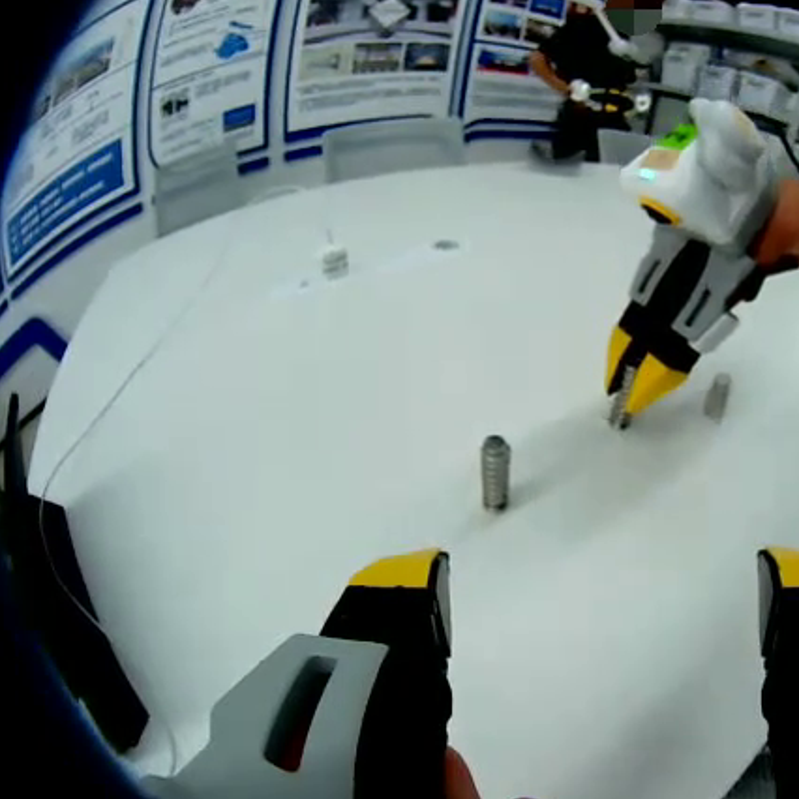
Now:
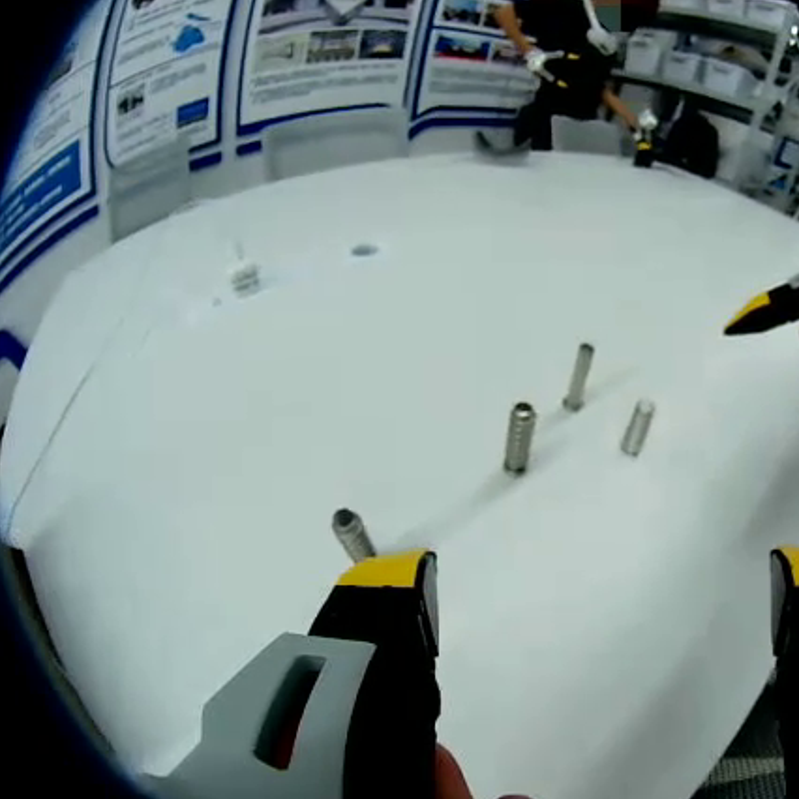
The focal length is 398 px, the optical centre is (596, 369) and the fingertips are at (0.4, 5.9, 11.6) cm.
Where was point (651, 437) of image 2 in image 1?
[728, 407]
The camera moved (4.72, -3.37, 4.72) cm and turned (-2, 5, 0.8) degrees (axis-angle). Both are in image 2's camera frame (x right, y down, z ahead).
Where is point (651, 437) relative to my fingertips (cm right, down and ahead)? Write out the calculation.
Same point in image 1: (728, 407)
Lens distortion: small
Corrected for the turn = (728, 407) rotated by (2, -5, -0.8) degrees = (691, 391)
Parallax in y = 391 - 437 = -46 px
Pixels from centre = 391 - 369 = 22 px
Depth = (focal length * move down - pixels from centre * move ahead) / parallax = (398 * (-3.37) - 22 * 4.72) / (-46) = (-1341.26 - 103.84) / (-46) = -1445.1 / (-46) = 31.4 cm
Right of the camera = (x - centre x) * depth / focal length = (651 - 596) * 31.4 / 398 = 4.3 cm
Down from the camera = (y - centre y) * depth / focal length = (437 - 369) * 31.4 / 398 = 5.4 cm
From the fingertips = (right, down, depth) - fingertips = (4.3, 5.4, 31.4) - (0.4, 5.9, 11.6) = (3.9, -0.5, 19.8) cm
Would the fingertips close on that exact spot? no
